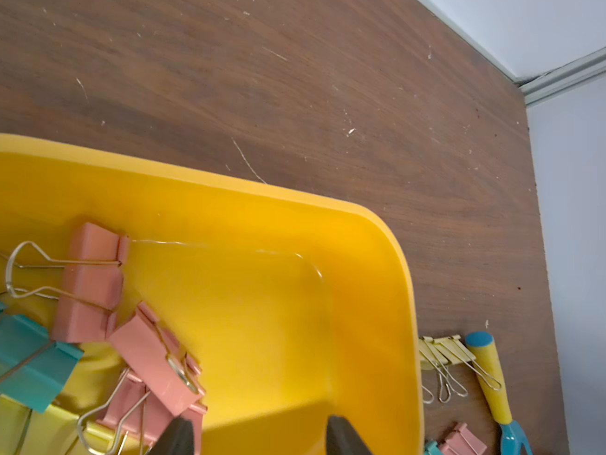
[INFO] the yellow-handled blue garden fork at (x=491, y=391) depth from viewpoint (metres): 0.361
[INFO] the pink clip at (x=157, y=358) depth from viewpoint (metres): 0.142
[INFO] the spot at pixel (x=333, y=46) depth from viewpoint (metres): 0.308
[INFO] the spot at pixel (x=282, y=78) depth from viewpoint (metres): 0.259
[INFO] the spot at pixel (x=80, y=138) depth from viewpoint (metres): 0.155
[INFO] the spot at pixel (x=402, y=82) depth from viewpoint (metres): 0.375
